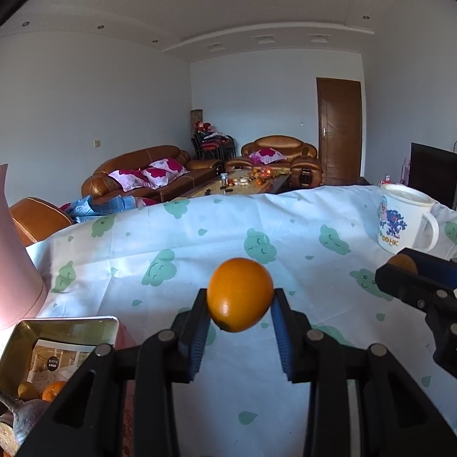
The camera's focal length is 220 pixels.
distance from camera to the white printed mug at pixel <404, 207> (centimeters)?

24.1 centimeters.

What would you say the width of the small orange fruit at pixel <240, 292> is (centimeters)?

3.2 centimeters.

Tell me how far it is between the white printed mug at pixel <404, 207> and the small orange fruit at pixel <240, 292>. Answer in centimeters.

28.4 centimeters.

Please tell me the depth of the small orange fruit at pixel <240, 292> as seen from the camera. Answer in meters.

0.098 meters.

